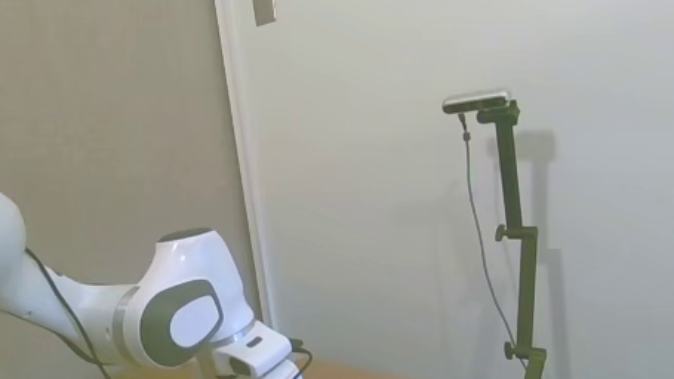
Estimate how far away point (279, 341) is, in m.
0.700
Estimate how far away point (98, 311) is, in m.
0.655
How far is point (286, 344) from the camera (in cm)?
69.8
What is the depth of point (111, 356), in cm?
65.2
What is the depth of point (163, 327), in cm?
60.4
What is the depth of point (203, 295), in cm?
63.9
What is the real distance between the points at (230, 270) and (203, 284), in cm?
5.2
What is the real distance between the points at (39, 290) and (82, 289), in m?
0.060
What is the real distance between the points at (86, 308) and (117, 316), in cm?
6.3
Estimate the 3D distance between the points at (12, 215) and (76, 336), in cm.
21.2
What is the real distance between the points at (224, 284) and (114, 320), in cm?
13.0
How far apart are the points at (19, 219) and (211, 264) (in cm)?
22.3
